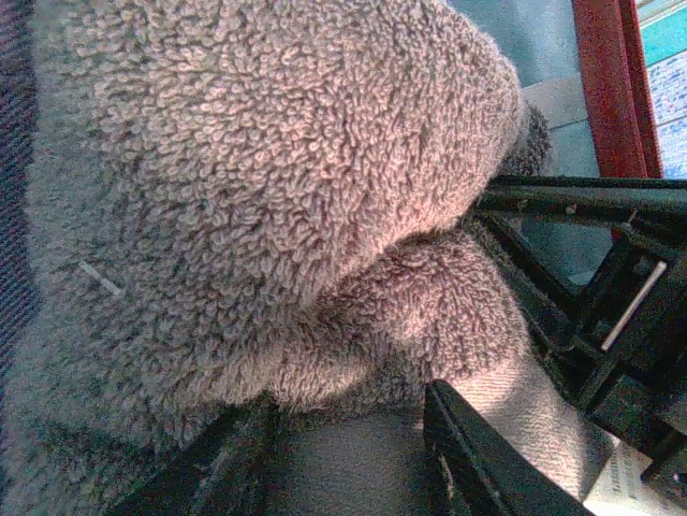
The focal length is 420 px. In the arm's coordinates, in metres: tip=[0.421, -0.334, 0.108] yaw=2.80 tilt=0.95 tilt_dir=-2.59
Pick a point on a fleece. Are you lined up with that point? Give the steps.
Fleece: at (208, 183)
Going straight down, the gripper lands at: (348, 404)
Gap right in the picture ≈ -0.038 m
Gap up in the picture ≈ 0.042 m
Picture right, in the arm's axes = (cos(yaw), sin(yaw)) = (cos(2.80), sin(2.80)) = (-0.942, 0.335)
Picture up, in the arm's axes = (-sin(yaw), cos(yaw)) = (-0.335, -0.942)
Move = gap right × picture right + gap up × picture up = -0.038 × (-0.942, 0.335) + 0.042 × (-0.335, -0.942) = (0.022, -0.052) m
Target = tip + move = (0.421, -0.334) + (0.022, -0.052) = (0.443, -0.386) m
Distance to move = √(0.022² + (-0.052)²) = 0.056 m
Lined up (within 0.02 m)? 0.056 ≥ 0.02, so no
